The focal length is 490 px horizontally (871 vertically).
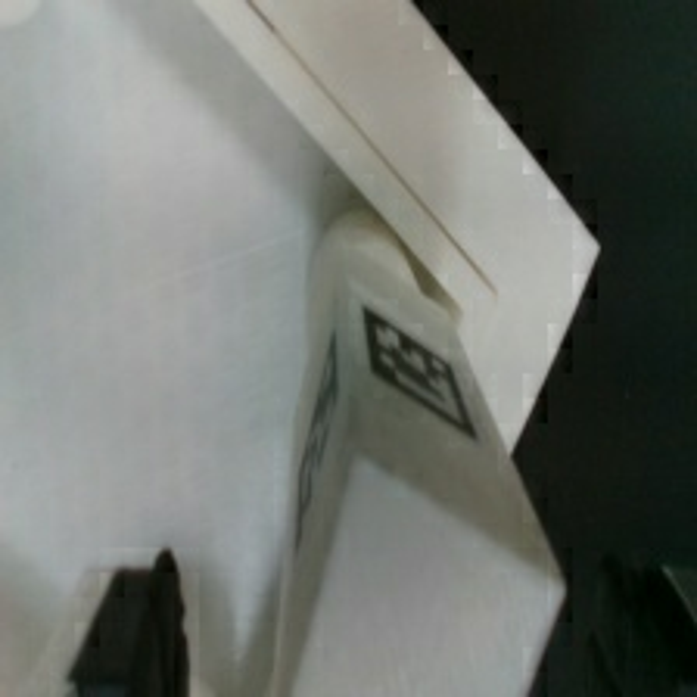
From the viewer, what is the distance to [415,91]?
12.2 centimetres

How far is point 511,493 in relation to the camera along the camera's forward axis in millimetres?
77

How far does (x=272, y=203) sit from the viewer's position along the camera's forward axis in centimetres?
15.2

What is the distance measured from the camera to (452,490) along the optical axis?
0.07 meters

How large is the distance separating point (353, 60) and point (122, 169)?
74 millimetres

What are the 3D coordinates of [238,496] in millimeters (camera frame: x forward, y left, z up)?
(170, 40, -30)

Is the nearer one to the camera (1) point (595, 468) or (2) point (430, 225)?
(2) point (430, 225)

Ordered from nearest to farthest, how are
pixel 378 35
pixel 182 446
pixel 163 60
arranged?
pixel 378 35
pixel 163 60
pixel 182 446

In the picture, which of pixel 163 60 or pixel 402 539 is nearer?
pixel 402 539

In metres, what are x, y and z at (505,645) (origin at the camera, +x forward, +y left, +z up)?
(0.067, -0.021, -0.023)

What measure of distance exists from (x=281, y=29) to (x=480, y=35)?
0.06m

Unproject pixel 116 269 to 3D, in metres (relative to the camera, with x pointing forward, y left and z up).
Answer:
(0.152, 0.073, 0.013)

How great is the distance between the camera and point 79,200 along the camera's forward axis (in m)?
0.15

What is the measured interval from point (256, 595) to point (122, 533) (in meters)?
0.05

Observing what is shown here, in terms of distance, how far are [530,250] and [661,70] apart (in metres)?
0.06

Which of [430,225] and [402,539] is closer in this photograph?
[402,539]

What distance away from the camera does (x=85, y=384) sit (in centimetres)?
15.8

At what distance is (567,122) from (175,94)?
120mm

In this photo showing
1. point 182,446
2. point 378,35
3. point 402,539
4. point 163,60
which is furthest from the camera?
point 182,446

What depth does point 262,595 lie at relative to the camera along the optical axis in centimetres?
17.8

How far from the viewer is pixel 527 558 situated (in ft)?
0.22

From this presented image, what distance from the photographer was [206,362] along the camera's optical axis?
0.16 m
